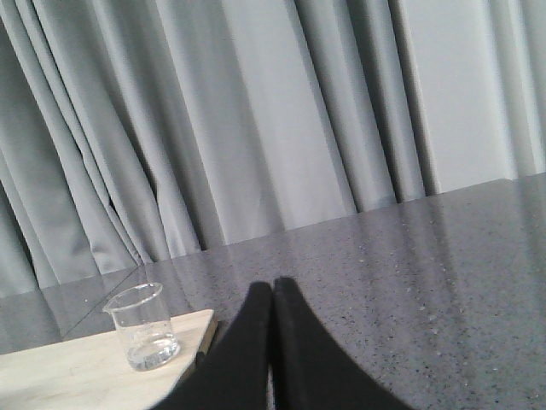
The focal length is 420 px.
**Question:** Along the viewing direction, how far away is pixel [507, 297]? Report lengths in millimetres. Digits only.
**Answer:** 359

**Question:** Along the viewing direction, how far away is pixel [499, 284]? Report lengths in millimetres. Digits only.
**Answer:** 384

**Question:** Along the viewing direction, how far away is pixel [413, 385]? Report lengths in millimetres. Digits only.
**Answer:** 282

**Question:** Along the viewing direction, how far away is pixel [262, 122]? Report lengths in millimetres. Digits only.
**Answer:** 761

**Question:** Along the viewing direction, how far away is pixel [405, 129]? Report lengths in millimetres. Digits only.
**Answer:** 741

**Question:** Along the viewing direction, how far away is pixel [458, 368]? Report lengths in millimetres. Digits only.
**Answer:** 288

